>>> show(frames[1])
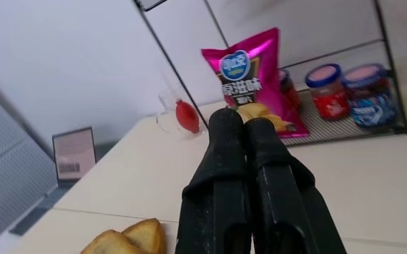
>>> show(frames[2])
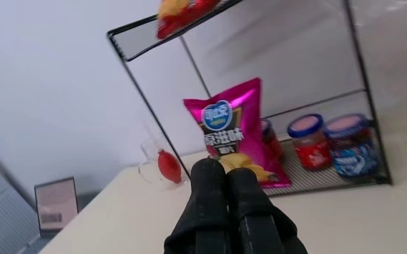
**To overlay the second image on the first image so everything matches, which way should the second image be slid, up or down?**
Up.

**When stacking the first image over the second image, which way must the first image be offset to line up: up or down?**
Down.

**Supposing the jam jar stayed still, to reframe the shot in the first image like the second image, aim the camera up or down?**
Up.

